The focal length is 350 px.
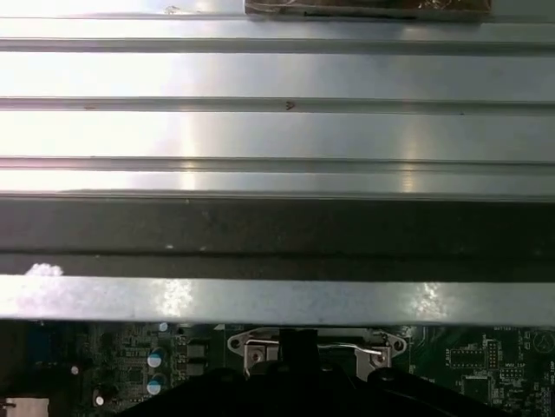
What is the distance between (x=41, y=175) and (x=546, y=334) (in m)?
0.332

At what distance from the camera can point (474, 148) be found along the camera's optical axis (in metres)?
0.231

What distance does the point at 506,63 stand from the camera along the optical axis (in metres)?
0.228

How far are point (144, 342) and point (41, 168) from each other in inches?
5.45

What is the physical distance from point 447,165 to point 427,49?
0.079 m

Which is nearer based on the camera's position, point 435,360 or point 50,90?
point 435,360

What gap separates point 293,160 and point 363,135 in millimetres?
50

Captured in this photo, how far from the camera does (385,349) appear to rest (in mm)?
193

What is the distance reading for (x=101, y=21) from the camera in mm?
230

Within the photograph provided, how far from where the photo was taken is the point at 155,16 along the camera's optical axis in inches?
9.13

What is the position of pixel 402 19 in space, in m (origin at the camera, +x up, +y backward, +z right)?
(0.129, -0.229, 0.085)

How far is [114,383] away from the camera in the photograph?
19.8cm

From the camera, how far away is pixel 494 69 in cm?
22.8

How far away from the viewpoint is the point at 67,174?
23.2 centimetres

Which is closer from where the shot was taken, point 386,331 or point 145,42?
point 386,331

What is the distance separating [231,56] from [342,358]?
20.0cm

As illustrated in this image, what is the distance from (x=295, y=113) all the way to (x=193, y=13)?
0.096 metres

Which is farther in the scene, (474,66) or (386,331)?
(474,66)

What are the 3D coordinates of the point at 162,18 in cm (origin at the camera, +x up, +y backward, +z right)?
(13.1, -23.1, -7.7)

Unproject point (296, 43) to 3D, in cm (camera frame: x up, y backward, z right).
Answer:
(11.2, -22.9, 1.4)

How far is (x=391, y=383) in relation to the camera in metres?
0.101
